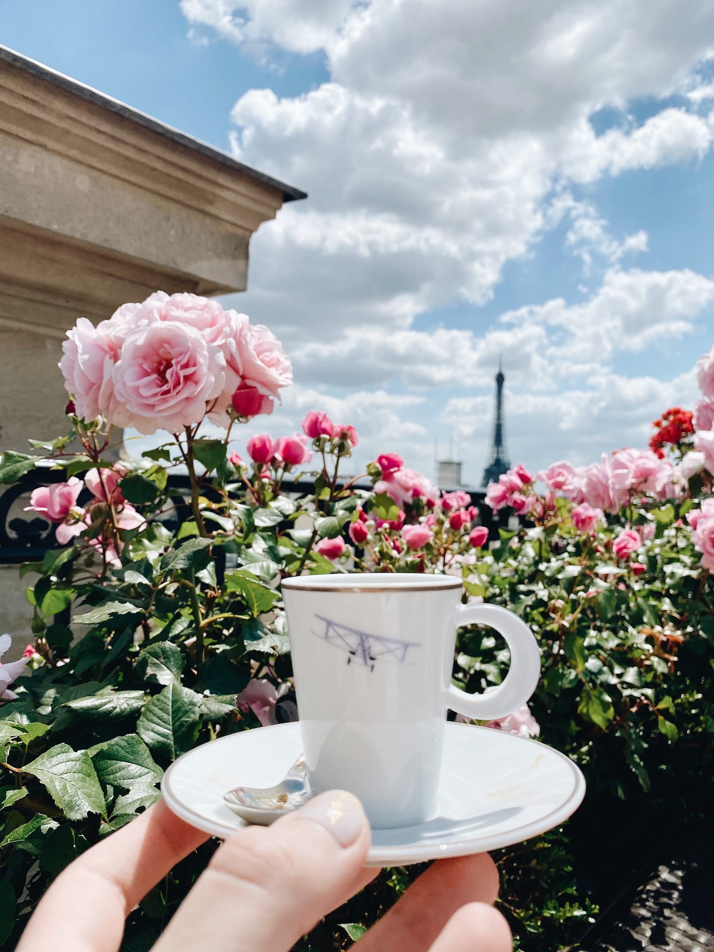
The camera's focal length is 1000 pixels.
Operator: Next, the distance between the white saucer at (469, 791) and the point at (422, 809).
Robot: 1.8cm.
Operator: How much distance separates the camera from the espresso cup at (389, 684)?
[a] 159.2cm
[b] 90.9cm
[c] 51.9cm
[d] 29.6cm
Robot: d
Operator: How far from the camera would you say the white saucer is?
[a] 7.6cm
[b] 3.8cm
[c] 15.4cm
[d] 31.0cm
Robot: d
Operator: i need the depth for the silver teaspoon
[a] 29.0cm
[b] 19.8cm
Robot: a
Operator: Which one is deeper in the image, the point at (169, 672) or the point at (422, 809)?
[a] the point at (422, 809)
[b] the point at (169, 672)
Robot: b
Operator: Guess how far the cup handle is from the lens.
[a] 31.6cm
[b] 64.0cm
Robot: a
Operator: From the camera, how far is the point at (357, 714)?
[a] 59.9cm
[b] 29.7cm
[c] 120.7cm
Robot: b
Operator: The point at (378, 626) — depth?
[a] 29.2cm
[b] 61.8cm
Robot: a
